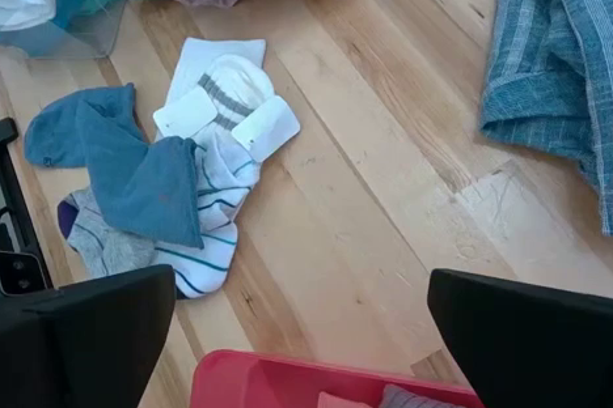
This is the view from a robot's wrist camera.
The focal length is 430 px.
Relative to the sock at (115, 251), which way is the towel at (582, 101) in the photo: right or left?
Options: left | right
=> right
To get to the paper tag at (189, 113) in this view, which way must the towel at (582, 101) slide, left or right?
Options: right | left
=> left
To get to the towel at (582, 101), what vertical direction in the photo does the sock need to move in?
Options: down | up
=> up
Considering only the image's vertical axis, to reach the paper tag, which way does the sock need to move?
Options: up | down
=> up
